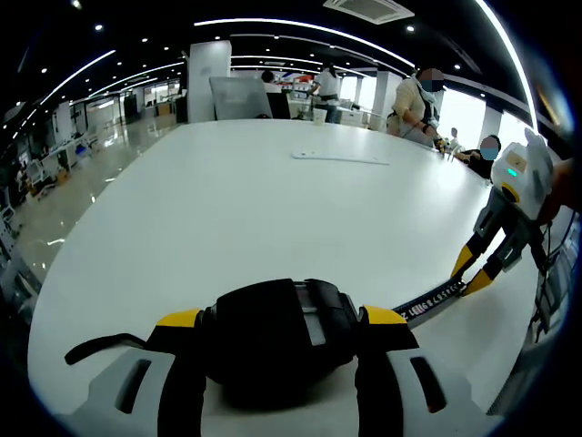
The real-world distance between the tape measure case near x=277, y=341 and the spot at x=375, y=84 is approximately 267 inches.
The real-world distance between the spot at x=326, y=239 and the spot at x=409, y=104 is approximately 59 inches.
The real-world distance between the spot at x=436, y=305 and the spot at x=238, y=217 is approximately 10 inches.
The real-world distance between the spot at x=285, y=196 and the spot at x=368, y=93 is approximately 259 inches.
